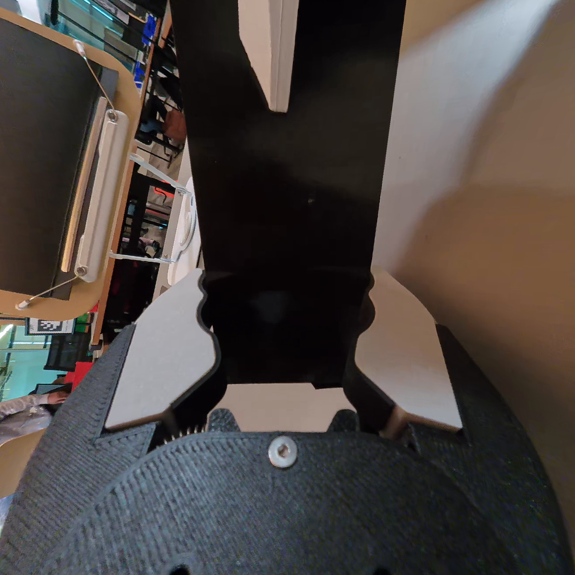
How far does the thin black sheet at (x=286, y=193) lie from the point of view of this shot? About 9.3 centimetres.
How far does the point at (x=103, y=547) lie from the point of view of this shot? About 3.9 centimetres.
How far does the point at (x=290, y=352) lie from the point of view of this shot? About 12.3 centimetres.
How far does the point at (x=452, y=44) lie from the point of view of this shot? About 13.4 centimetres.
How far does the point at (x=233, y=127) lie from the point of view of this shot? About 8.3 centimetres.
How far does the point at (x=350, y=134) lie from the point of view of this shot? About 8.6 centimetres.
